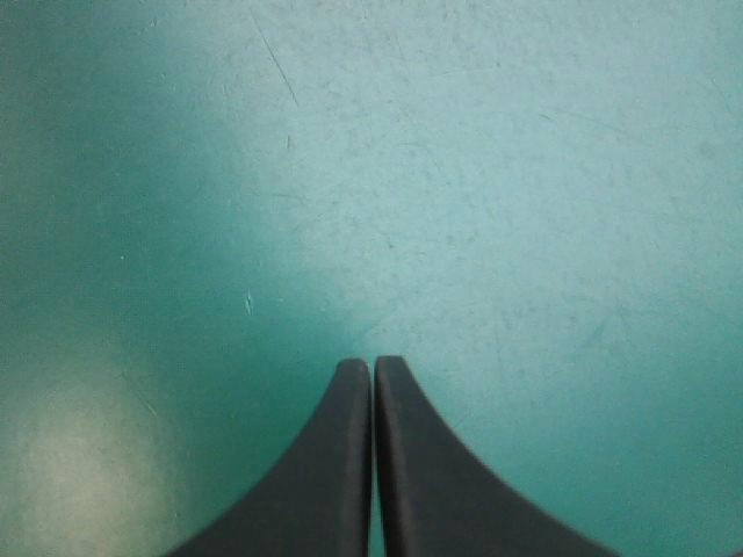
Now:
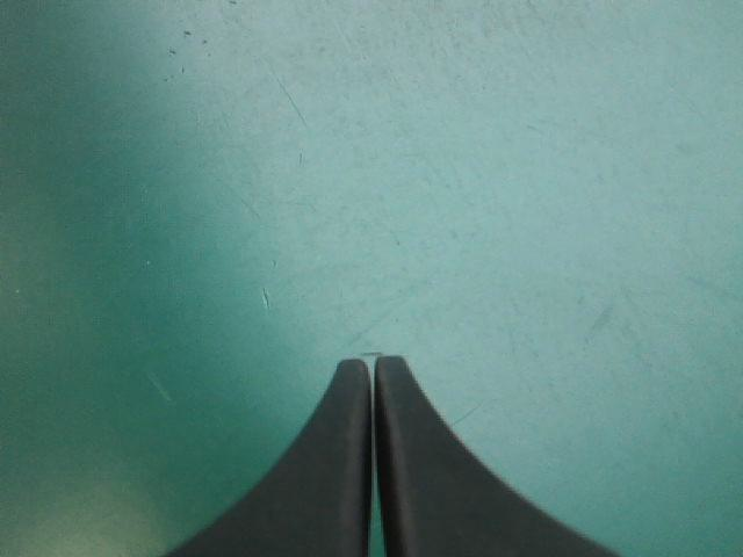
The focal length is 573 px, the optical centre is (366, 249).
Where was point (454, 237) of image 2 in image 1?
[451, 242]
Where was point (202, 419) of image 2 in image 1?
[184, 427]
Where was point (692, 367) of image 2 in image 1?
[675, 390]
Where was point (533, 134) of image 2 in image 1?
[546, 124]
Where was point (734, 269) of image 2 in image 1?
[734, 290]
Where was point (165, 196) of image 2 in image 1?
[137, 180]
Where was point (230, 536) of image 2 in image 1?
on the gripper
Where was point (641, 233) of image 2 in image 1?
[646, 247]
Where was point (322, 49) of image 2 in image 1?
[315, 2]
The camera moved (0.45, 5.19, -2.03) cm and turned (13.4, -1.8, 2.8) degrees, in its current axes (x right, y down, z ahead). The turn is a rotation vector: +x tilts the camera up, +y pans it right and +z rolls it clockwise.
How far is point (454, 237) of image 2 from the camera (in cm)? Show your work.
In image 1: (451, 242)
Lens distortion: small
With the camera's turn undone = (451, 242) rotated by (-13.4, 1.8, -2.8) degrees = (475, 374)
Parallax in y = 374 - 237 = 137 px
Pixels from centre = 374 - 249 = 125 px
Depth = (focal length * move down - pixels from centre * move ahead) / parallax = (573 * 5.19 - 125 * (-2.03)) / 137 = (2973.87 - (-253.75)) / 137 = 3227.62 / 137 = 23.6 cm
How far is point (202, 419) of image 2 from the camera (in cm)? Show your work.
In image 1: (184, 427)
Lens distortion: small
With the camera's turn undone = (184, 427) rotated by (-13.4, 1.8, -2.8) degrees = (198, 596)
Parallax in y = 596 - 419 = 177 px
Pixels from centre = 596 - 249 = 347 px
Depth = (focal length * move down - pixels from centre * move ahead) / parallax = (573 * 5.19 - 347 * (-2.03)) / 177 = (2973.87 - (-704.41)) / 177 = 3678.28 / 177 = 20.8 cm
